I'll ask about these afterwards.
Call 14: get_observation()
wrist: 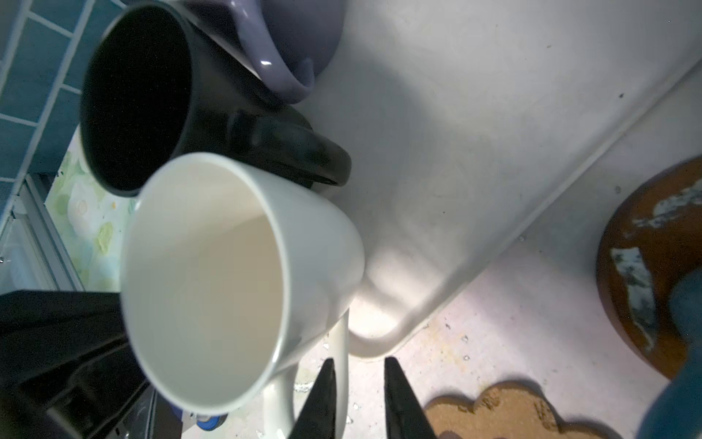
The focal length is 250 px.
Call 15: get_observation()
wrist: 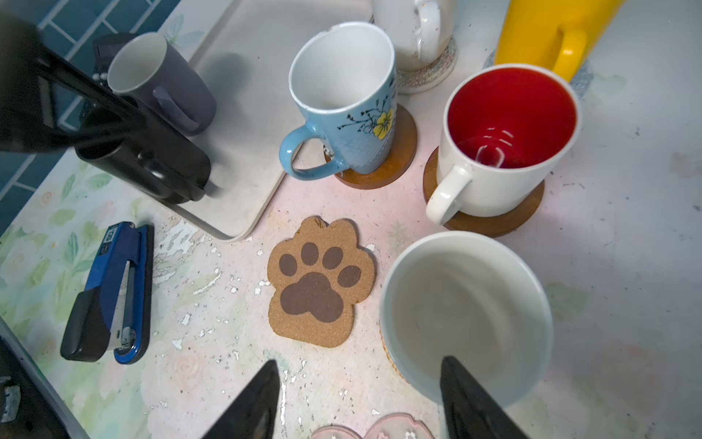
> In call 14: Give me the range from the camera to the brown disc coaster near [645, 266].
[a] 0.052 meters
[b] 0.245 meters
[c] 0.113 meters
[c] 0.113 meters
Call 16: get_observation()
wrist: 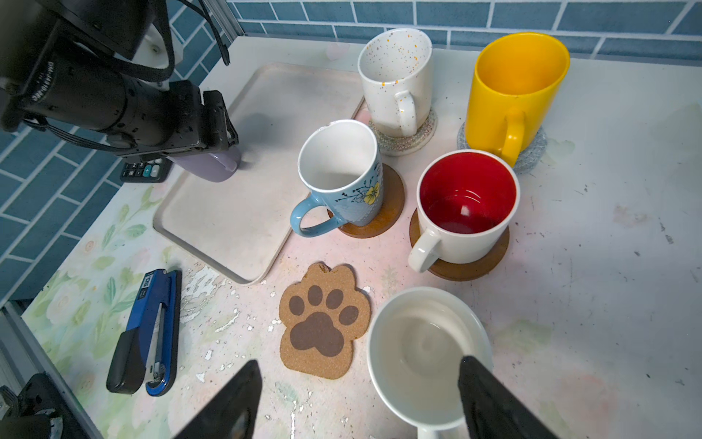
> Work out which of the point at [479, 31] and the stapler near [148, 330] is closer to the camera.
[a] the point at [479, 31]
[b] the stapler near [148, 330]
[b] the stapler near [148, 330]
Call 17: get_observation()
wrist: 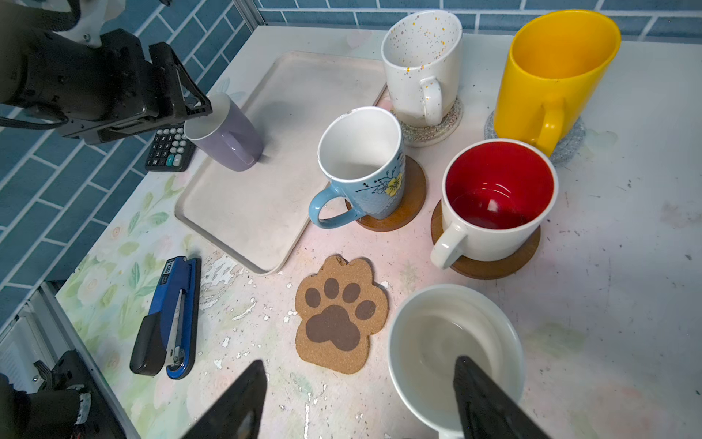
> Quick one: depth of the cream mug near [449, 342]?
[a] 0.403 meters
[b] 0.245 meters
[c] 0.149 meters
[b] 0.245 meters
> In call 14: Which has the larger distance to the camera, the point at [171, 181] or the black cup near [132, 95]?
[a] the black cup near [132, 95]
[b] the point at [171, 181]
[a] the black cup near [132, 95]
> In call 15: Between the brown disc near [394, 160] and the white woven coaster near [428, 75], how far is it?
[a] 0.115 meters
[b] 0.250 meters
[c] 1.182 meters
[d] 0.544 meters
[a] 0.115 meters
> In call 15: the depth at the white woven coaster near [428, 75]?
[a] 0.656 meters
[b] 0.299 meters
[b] 0.299 meters
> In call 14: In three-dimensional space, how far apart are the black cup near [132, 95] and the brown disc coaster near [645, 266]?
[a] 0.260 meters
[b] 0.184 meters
[a] 0.260 meters
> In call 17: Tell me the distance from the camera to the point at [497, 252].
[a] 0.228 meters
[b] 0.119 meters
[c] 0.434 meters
[a] 0.228 meters
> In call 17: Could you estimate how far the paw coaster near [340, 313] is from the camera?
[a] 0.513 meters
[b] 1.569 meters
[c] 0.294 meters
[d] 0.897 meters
[c] 0.294 meters
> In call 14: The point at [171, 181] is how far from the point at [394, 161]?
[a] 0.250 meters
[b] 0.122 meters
[b] 0.122 meters
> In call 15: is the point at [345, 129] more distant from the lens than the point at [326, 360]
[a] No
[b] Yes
[a] No
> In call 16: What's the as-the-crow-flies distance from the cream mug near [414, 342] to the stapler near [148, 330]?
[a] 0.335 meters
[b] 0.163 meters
[a] 0.335 meters
